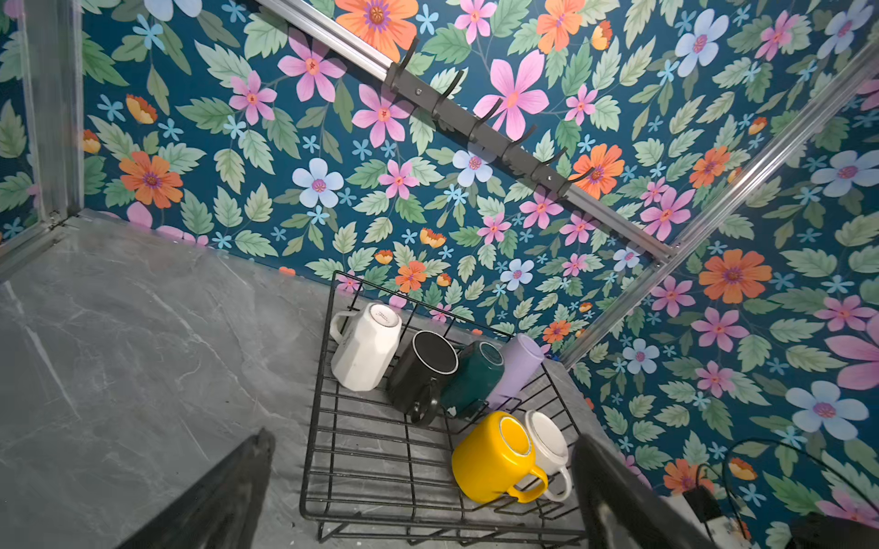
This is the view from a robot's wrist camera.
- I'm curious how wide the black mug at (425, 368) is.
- About 8.0 centimetres.
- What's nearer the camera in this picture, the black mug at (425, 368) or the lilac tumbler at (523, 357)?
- The black mug.
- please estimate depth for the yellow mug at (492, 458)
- About 39.2 centimetres.
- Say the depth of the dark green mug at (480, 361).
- About 48.5 centimetres.
